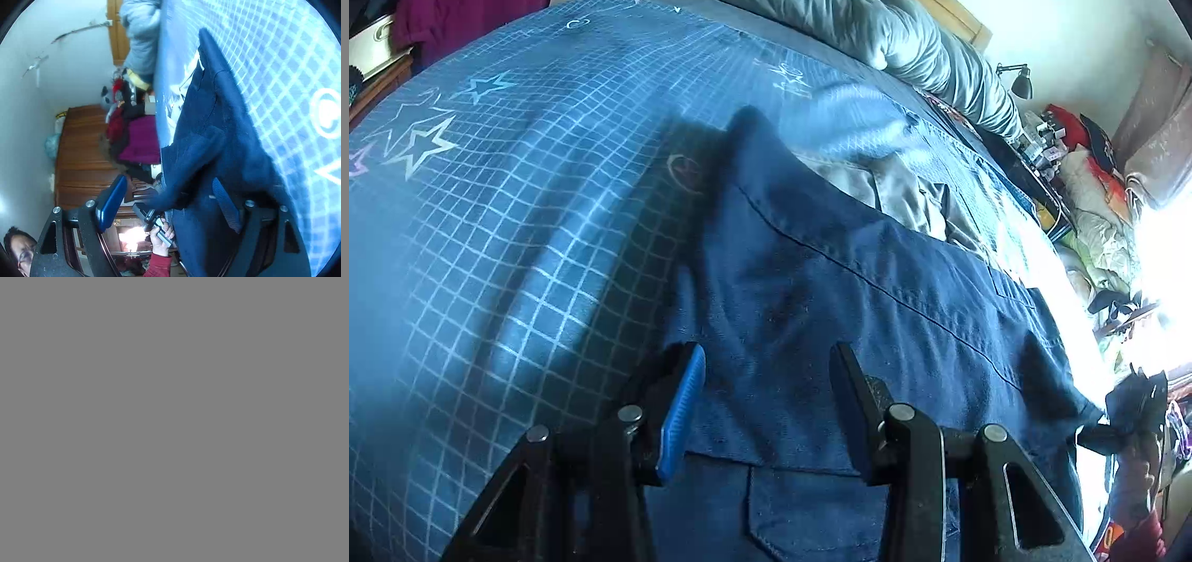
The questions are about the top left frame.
Of point 240,86 and the wooden wardrobe at 81,160, the one in front from the camera's view is point 240,86.
Of point 163,237 and point 224,188, the one in front from the camera's view is point 224,188.
Of point 202,75 and point 94,227, the one in front from the camera's view is point 94,227.
Of point 202,75 and point 92,88, the one in front from the camera's view is point 202,75.
The distance separating point 92,88 and the wooden wardrobe at 81,160 is roughly 1126 mm.
The distance of point 202,75 from point 224,188 is about 165 mm.
